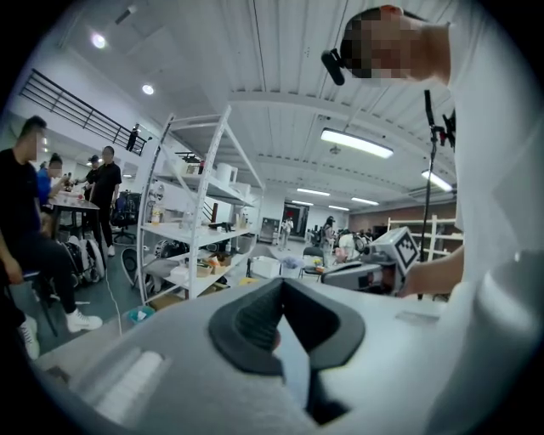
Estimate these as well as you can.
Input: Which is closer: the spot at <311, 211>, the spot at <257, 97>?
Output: the spot at <257, 97>
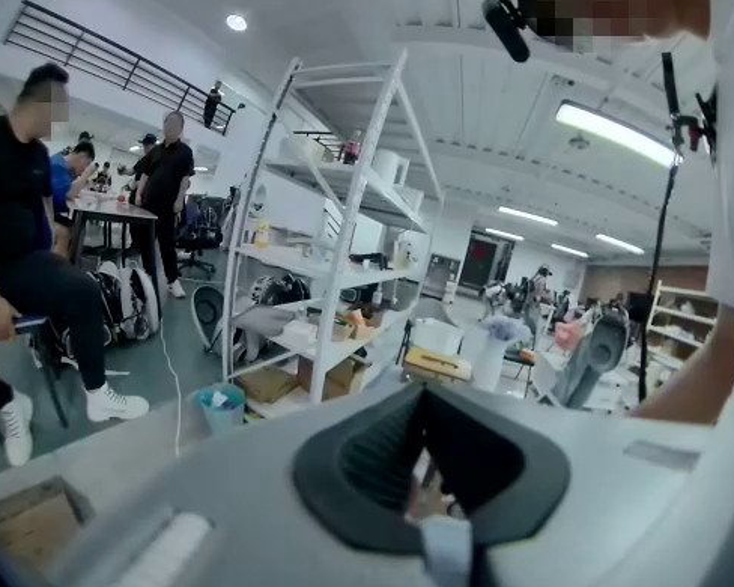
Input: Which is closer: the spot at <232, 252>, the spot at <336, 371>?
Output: the spot at <232, 252>
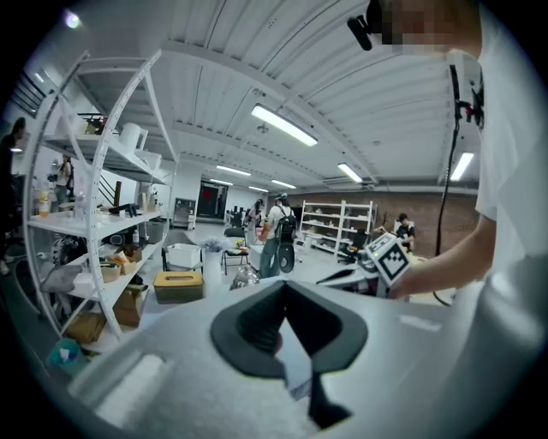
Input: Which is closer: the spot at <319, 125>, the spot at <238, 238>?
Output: the spot at <319, 125>
